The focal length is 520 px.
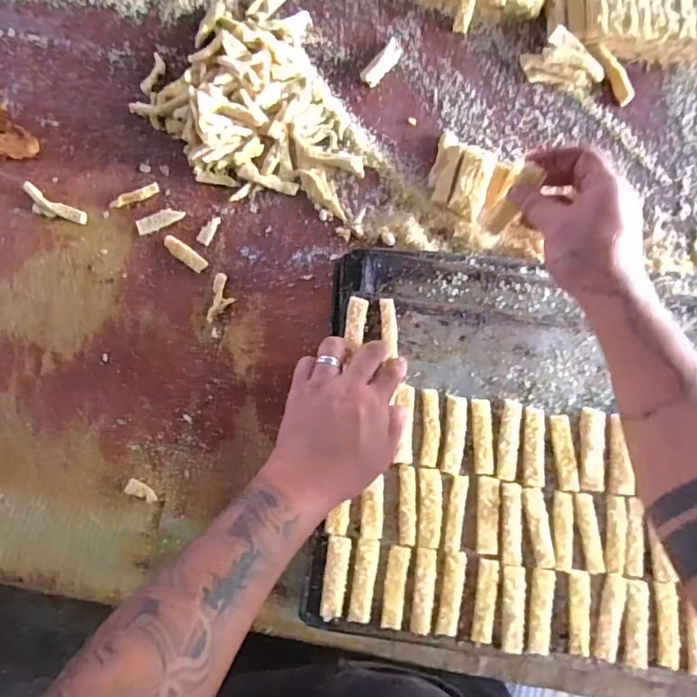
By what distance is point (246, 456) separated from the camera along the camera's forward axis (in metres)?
0.541

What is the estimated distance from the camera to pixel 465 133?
2.022 ft

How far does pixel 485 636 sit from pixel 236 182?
1.758 feet

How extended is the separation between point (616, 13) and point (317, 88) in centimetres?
34.9

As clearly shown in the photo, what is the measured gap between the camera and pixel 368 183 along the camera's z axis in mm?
602

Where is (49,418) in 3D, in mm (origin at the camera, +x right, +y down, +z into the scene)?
(-326, 76, 547)

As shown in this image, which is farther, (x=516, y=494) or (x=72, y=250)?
(x=72, y=250)

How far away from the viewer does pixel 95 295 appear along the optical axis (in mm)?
570

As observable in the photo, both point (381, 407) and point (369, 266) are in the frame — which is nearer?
point (381, 407)

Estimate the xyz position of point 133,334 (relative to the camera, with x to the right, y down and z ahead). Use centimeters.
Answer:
(-24.0, -1.6, 56.5)

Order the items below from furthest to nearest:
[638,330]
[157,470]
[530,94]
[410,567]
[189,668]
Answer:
[530,94]
[157,470]
[410,567]
[638,330]
[189,668]

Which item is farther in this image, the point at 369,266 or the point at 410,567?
the point at 369,266

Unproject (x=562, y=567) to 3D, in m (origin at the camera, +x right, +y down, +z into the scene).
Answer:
(0.202, 0.207, 0.493)

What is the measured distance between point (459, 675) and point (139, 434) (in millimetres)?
408

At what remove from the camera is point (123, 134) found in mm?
601

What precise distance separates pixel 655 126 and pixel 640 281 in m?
0.322

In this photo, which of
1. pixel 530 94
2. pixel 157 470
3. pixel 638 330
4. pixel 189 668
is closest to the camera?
pixel 189 668

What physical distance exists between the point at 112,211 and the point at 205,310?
161 millimetres

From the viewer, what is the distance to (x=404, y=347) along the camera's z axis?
52.7cm

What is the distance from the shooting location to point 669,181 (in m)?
0.610

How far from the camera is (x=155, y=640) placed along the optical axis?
30.2 centimetres

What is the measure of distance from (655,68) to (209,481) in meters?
0.710

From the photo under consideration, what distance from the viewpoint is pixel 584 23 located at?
61.9cm
